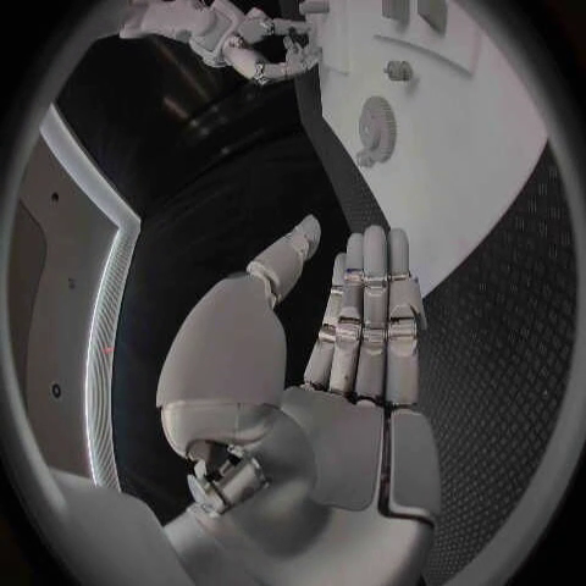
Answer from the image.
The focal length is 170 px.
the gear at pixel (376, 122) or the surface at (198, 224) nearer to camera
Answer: The gear at pixel (376, 122).
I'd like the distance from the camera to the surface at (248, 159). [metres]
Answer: 1.118m.
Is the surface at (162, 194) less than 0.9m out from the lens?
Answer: No.
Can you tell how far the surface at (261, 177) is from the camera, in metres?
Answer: 1.019m.
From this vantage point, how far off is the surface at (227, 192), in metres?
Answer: 1.048m.
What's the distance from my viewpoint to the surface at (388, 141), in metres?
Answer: 0.124m.
